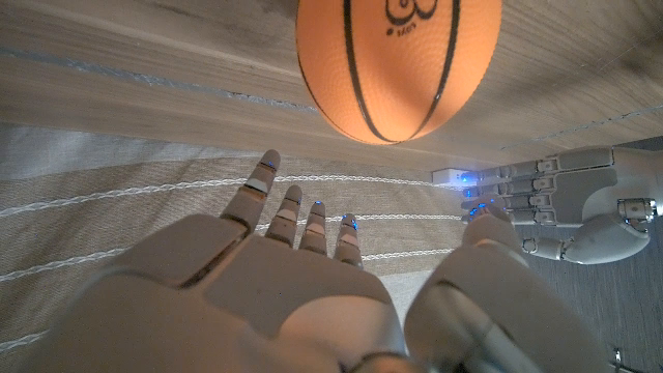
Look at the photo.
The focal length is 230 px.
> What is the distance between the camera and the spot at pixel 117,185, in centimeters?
45.7 cm
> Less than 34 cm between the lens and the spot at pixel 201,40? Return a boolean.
true
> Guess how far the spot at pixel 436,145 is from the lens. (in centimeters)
52.2 cm
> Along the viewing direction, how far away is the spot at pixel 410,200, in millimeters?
735 mm
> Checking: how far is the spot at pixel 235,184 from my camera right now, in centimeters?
54.2 cm
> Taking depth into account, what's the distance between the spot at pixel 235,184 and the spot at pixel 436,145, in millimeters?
469 mm
